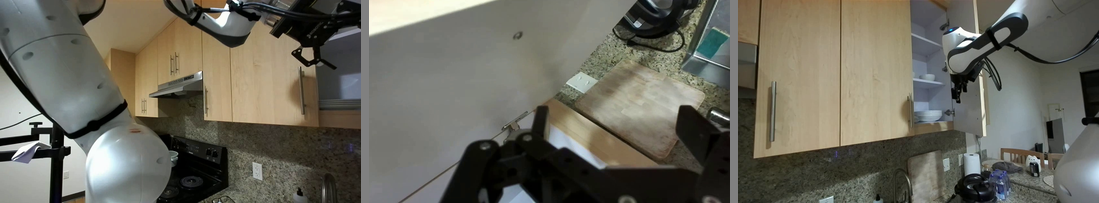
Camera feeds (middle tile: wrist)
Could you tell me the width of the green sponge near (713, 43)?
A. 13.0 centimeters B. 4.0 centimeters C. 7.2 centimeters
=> C
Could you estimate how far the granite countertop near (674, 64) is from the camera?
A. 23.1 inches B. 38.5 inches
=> B
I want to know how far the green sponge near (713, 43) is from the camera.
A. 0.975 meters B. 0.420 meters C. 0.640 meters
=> A
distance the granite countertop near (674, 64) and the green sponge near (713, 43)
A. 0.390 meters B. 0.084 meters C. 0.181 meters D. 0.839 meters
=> C
